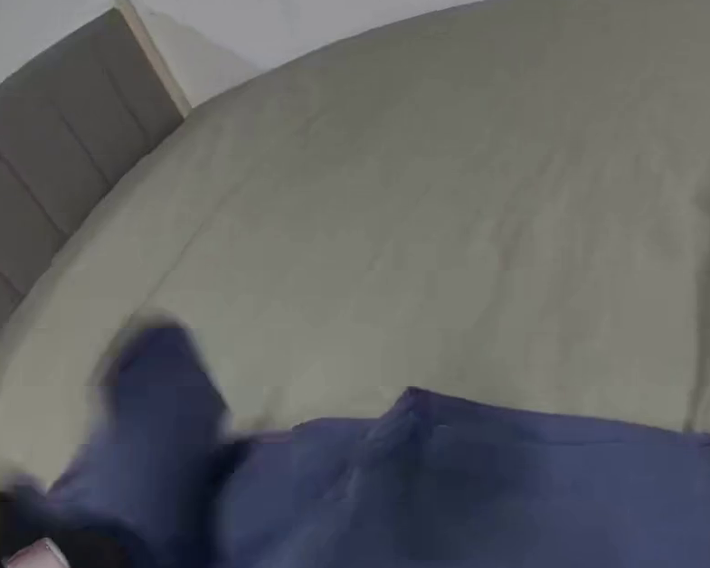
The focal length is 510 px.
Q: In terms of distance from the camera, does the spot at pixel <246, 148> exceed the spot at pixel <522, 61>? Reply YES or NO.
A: YES
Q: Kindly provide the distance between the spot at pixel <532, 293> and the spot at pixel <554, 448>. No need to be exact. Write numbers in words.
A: ten centimetres
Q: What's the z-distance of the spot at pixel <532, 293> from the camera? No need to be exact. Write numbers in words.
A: twenty-six centimetres
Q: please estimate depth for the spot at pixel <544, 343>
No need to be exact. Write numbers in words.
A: twenty-three centimetres
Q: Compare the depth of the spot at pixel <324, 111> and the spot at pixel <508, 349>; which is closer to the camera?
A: the spot at pixel <508, 349>
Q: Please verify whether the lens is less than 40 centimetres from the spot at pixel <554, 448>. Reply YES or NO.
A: YES
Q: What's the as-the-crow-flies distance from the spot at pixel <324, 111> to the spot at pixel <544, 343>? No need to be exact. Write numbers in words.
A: fifty-three centimetres
